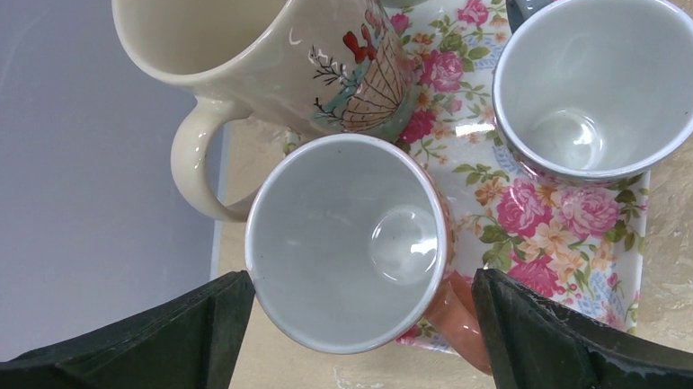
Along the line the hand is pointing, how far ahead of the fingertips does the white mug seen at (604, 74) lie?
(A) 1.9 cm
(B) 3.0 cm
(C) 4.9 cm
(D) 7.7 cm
D
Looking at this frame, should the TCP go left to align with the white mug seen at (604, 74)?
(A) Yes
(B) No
B
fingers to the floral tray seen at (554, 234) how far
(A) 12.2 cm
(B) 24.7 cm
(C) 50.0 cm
A
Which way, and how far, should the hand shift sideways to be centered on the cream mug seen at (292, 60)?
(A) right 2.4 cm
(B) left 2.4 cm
B
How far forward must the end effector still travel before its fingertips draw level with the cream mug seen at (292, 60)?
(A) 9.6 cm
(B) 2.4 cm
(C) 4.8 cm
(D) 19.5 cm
C
